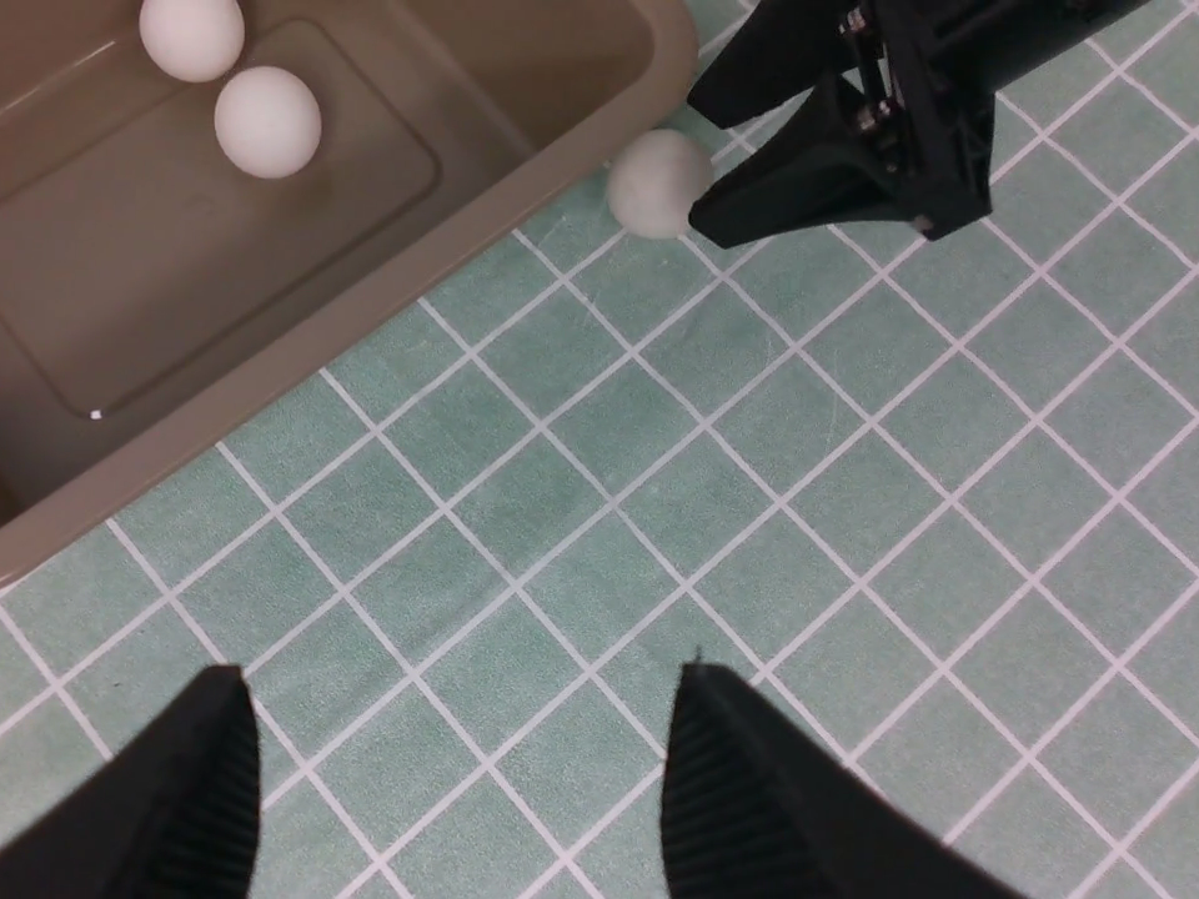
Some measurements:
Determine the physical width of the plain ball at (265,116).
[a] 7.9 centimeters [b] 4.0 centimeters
[b]
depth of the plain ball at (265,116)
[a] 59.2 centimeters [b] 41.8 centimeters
[b]
